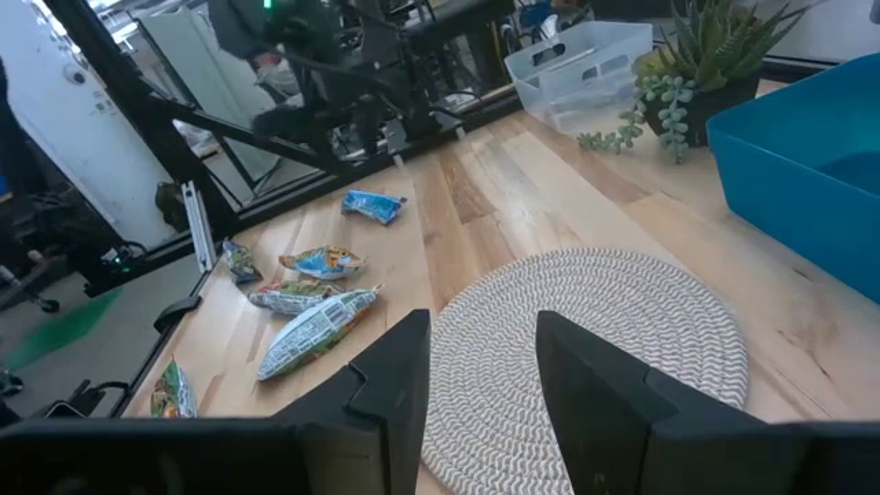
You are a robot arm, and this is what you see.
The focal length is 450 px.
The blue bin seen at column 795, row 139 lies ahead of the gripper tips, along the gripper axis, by 23.5 centimeters.
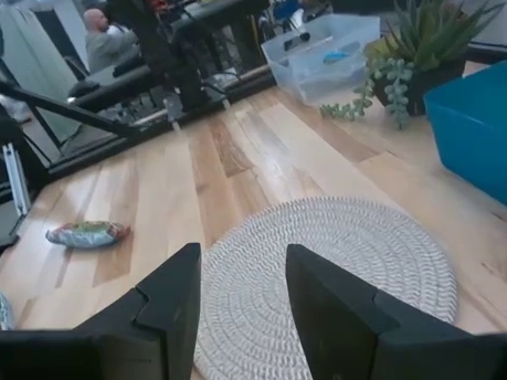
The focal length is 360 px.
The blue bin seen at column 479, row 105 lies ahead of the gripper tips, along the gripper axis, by 23.3 centimeters.
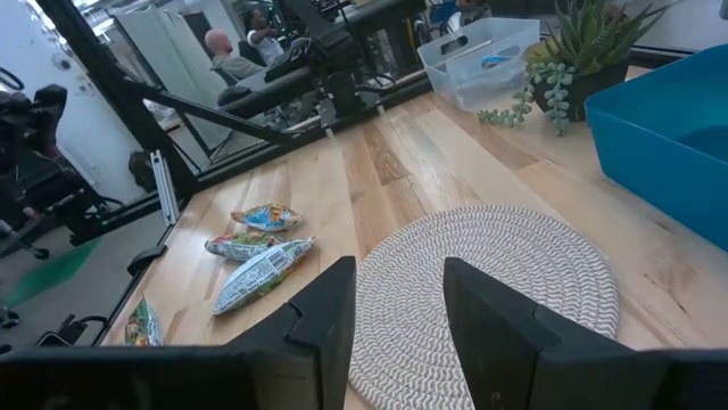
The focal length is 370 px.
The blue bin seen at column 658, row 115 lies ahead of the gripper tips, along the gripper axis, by 23.5 centimeters.
